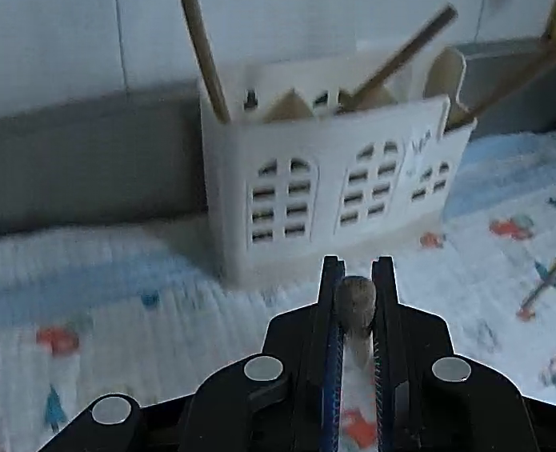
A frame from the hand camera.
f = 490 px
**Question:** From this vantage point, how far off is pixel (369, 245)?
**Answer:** Approximately 36.9 cm.

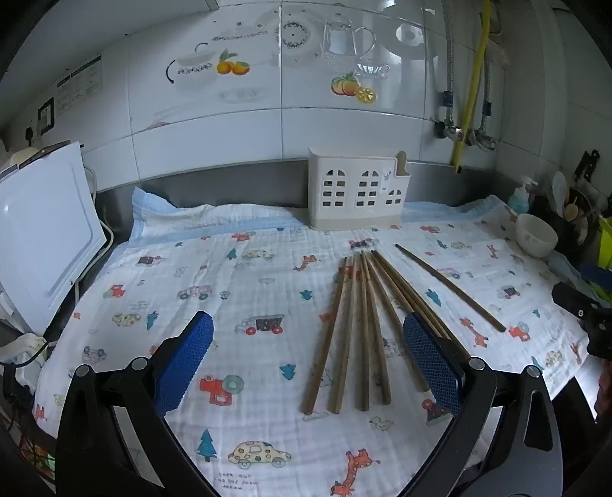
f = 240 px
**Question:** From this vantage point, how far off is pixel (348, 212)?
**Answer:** Approximately 42.1 cm.

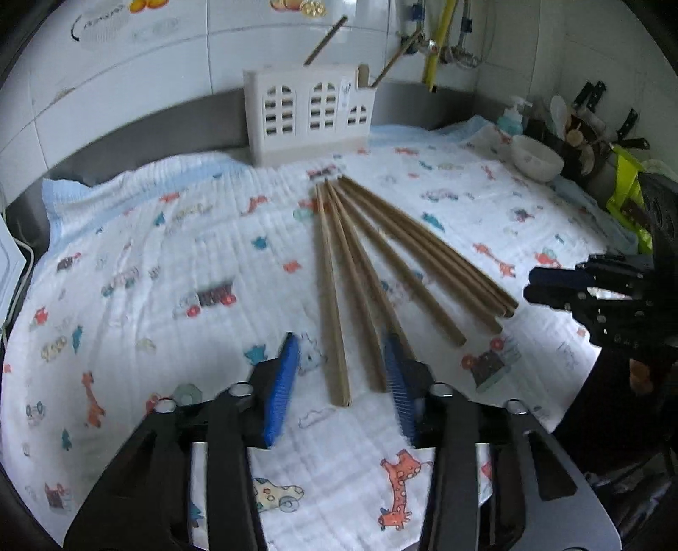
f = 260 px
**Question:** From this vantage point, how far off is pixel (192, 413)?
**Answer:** Approximately 6.8 cm.

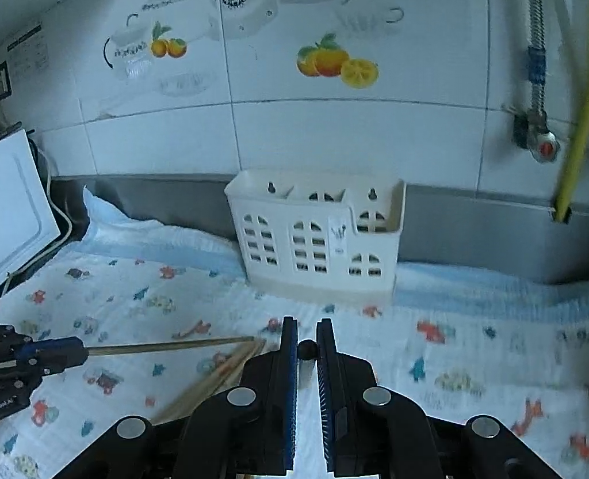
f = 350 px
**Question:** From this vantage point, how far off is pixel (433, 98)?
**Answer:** Approximately 37.0 cm.

